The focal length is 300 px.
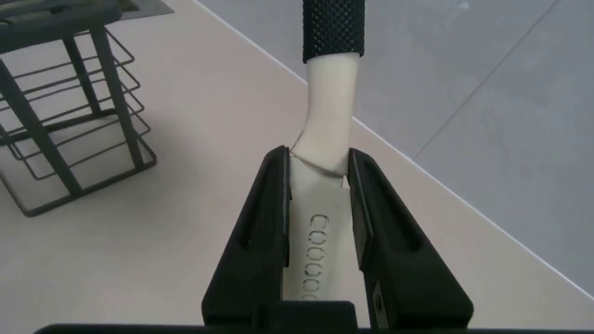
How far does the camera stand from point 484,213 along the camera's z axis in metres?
0.51

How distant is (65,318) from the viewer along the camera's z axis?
26.8 cm

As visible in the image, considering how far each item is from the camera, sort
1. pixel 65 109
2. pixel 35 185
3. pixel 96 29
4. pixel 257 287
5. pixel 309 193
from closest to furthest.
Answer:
pixel 257 287 < pixel 309 193 < pixel 96 29 < pixel 35 185 < pixel 65 109

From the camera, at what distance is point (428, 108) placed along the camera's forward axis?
1.597ft

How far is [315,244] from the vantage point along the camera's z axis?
10.9 centimetres

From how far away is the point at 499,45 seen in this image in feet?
1.29

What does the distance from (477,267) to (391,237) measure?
0.48m

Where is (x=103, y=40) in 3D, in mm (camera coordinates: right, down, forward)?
(-161, -106, 253)

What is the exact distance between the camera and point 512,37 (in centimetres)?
38.1

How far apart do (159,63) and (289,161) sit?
0.55 meters

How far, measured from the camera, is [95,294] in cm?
28.5

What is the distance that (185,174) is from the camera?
40.8 cm

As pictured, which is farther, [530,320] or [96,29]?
[530,320]

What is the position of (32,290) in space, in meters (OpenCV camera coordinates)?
(-0.236, 0.112, 0.272)

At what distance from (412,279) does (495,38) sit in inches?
17.47

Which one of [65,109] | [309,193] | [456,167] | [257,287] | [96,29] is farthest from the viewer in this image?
[456,167]

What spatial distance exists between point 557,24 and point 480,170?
0.22 m

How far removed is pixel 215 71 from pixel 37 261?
0.41 meters

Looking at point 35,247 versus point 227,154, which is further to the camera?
point 227,154

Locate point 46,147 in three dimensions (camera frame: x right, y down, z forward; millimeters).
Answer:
(-235, -18, 285)

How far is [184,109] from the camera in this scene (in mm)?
494

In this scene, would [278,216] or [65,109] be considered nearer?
[278,216]

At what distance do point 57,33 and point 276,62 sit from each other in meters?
0.45
